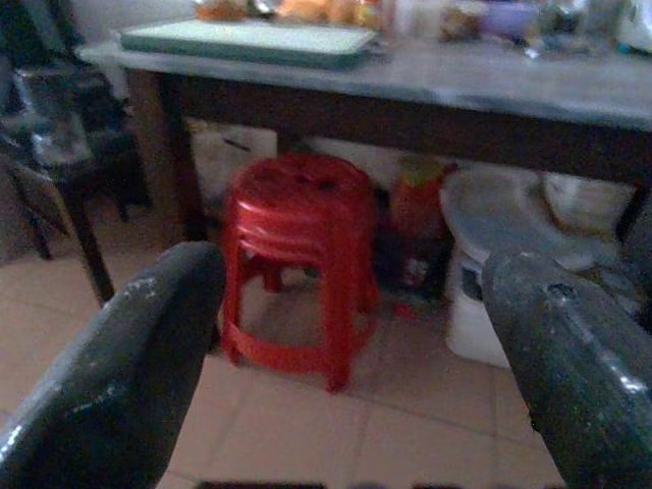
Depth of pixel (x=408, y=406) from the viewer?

35.4 inches

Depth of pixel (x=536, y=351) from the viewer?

2.9 inches

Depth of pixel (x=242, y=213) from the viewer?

29.4 inches

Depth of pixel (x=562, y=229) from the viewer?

37.4 inches

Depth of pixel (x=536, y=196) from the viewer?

41.8 inches

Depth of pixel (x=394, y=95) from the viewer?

19.9 inches

